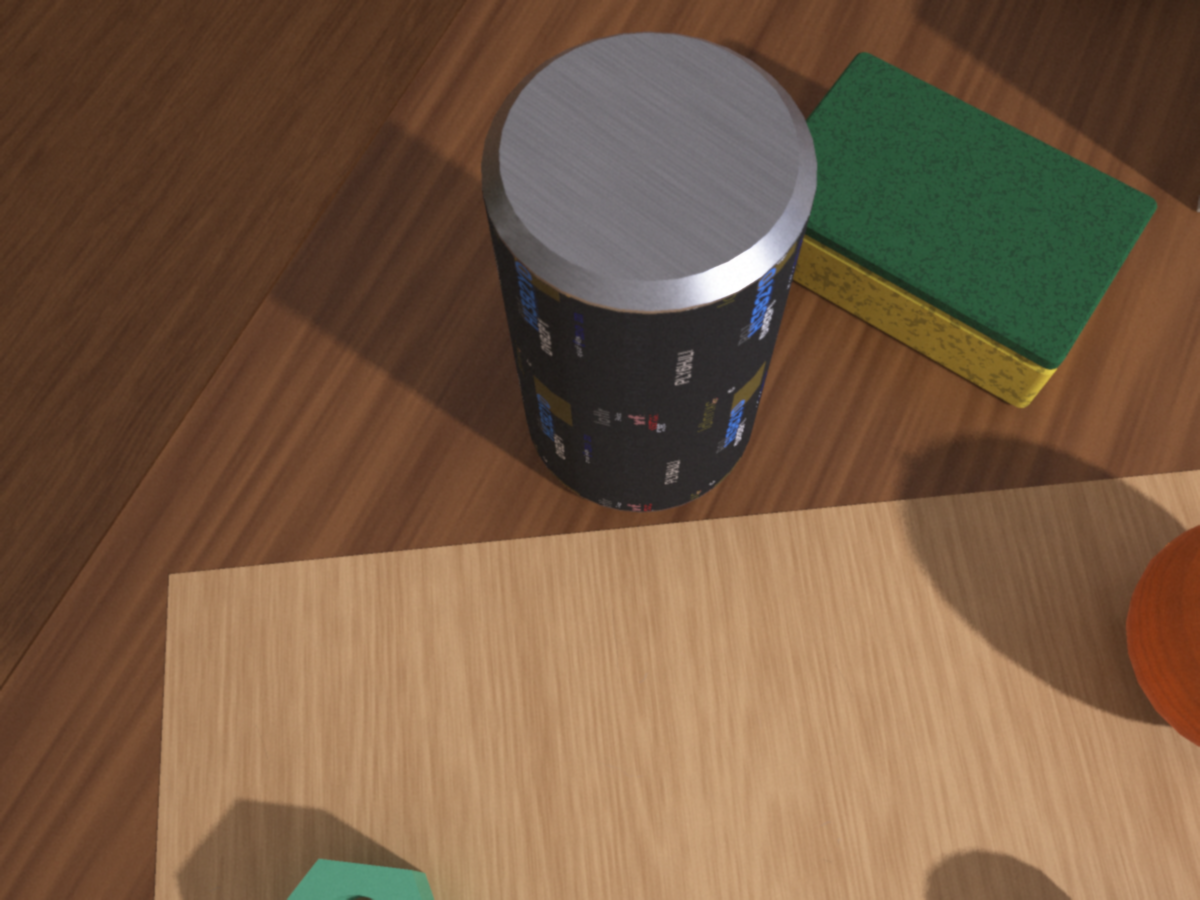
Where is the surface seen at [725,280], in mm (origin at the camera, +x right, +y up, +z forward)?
(23, 31, 211)

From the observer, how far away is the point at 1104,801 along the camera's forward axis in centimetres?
28.9

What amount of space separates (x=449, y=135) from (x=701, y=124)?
169 millimetres

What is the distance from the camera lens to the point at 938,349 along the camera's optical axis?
1.081 ft

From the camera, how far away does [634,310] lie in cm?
21.2

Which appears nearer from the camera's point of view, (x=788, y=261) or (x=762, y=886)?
(x=788, y=261)

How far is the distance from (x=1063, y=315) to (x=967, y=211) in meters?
0.04

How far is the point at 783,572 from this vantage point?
0.31 metres

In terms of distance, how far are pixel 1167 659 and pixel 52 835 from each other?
10.94 inches

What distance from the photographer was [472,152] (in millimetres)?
369

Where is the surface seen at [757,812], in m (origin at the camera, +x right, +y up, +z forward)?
(0.040, -0.092, 0.290)

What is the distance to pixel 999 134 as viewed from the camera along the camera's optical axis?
0.33 metres

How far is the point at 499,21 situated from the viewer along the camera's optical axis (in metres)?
0.39

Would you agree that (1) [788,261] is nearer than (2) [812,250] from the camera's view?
Yes

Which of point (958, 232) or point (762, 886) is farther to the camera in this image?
point (958, 232)

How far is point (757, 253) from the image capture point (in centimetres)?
21.2

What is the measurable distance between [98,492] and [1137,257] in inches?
46.62

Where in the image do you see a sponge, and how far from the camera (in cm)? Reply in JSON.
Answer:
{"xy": [959, 229], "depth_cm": 31.7}
